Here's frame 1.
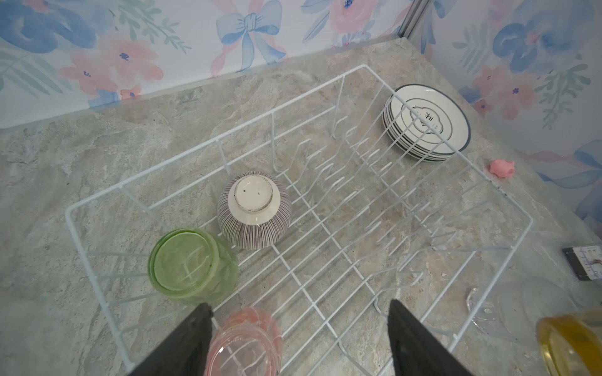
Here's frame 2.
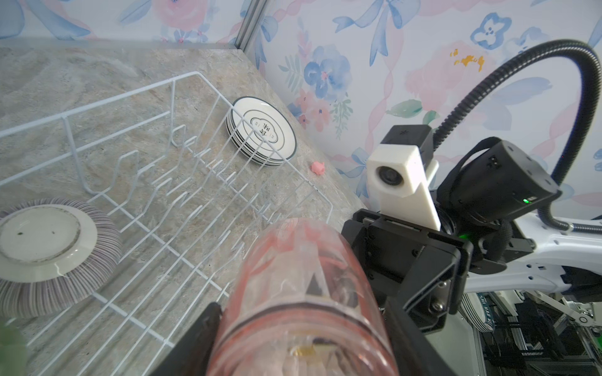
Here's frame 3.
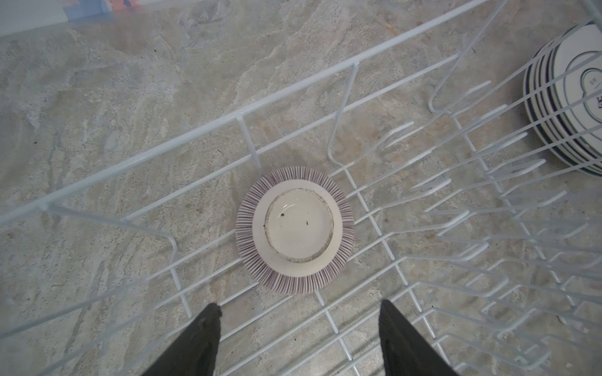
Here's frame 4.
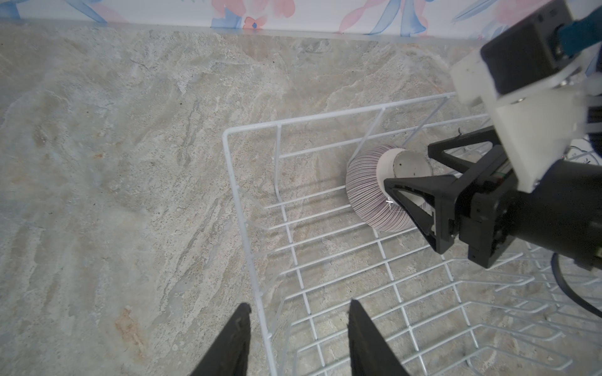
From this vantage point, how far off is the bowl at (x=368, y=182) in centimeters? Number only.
24.6
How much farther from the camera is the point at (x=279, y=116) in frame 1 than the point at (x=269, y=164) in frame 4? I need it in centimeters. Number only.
14.0
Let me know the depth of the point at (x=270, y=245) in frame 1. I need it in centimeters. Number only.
30.1
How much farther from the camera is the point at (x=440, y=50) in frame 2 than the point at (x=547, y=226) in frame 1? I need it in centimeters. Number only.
7.0
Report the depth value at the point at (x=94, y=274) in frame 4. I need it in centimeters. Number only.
23.4
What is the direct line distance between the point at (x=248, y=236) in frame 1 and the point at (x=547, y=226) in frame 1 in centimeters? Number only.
59.5
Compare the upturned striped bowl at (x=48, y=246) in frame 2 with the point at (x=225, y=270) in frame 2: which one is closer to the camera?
upturned striped bowl at (x=48, y=246) in frame 2
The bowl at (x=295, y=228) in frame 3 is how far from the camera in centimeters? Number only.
15.2
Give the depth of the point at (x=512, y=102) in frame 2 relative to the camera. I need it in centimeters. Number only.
48.0
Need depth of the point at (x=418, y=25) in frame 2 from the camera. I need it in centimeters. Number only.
50.0
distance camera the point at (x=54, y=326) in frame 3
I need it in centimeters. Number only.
20.0
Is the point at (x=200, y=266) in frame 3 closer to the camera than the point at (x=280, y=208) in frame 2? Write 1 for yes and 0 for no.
1
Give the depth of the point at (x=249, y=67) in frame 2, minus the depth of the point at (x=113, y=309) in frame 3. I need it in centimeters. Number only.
46.3
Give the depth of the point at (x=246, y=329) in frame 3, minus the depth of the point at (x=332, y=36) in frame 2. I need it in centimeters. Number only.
-38.5
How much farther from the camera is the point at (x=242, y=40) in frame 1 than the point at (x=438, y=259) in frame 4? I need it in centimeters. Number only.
14.5
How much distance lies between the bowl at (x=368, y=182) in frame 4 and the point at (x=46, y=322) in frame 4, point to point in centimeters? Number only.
36.8
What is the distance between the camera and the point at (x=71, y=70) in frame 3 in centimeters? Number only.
24.4
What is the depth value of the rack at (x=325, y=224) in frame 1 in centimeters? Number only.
36.1
